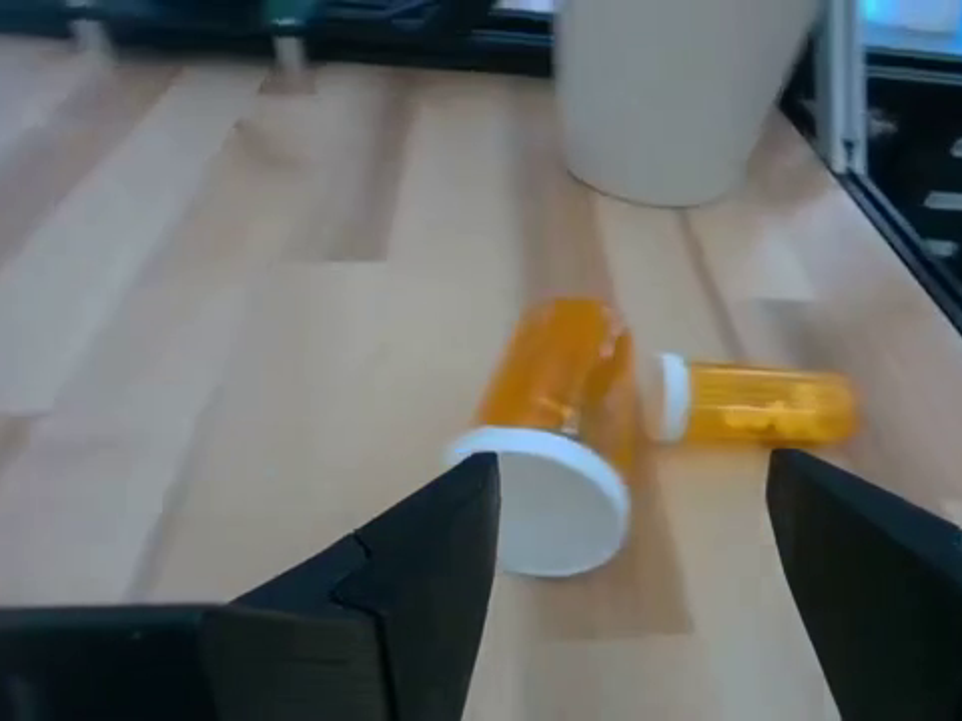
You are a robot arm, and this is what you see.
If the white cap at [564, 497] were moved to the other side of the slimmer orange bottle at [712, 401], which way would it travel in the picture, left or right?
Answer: right
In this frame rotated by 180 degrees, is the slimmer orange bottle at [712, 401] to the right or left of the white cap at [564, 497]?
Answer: left
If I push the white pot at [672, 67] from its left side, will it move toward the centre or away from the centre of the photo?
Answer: away from the centre
